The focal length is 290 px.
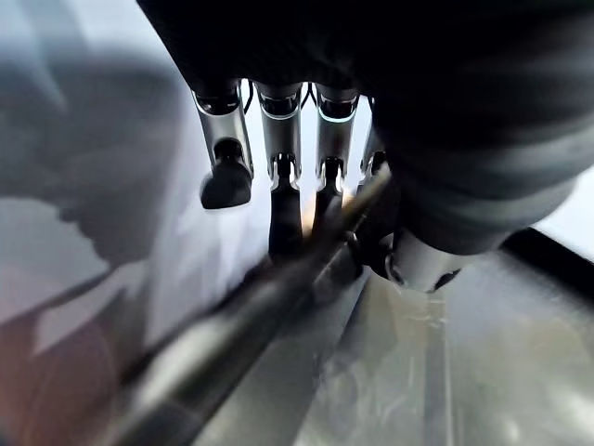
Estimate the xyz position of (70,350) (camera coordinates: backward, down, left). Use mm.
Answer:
(-118, 45, 95)

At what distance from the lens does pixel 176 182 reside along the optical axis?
15.6cm

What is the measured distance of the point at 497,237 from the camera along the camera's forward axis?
0.070 metres

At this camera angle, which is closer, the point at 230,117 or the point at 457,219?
the point at 457,219

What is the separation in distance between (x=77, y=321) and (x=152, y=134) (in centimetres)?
9.2

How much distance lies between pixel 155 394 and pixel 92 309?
48 millimetres

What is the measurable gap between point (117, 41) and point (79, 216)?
0.253 ft

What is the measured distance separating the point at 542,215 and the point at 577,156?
14 mm

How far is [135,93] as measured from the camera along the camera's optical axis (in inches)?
5.36

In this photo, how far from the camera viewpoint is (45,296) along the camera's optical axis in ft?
0.371

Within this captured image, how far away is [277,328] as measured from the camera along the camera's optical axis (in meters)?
0.121

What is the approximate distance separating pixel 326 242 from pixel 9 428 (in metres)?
0.134

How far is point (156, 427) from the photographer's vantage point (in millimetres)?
127

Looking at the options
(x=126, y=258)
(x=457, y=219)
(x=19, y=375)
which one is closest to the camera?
(x=457, y=219)

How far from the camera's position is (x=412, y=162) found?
0.058 meters

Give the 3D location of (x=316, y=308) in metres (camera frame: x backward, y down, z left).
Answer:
(-0.135, 0.032, -0.006)

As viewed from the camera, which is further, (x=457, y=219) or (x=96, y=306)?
(x=96, y=306)

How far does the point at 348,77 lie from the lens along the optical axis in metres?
0.066

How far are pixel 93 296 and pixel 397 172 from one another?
13.5cm

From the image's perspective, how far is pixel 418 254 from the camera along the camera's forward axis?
0.287ft

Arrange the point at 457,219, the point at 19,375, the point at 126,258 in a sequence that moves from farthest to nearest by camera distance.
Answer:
the point at 126,258 > the point at 19,375 > the point at 457,219

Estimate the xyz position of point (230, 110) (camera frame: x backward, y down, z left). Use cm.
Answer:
(-11.0, -4.9, 2.7)
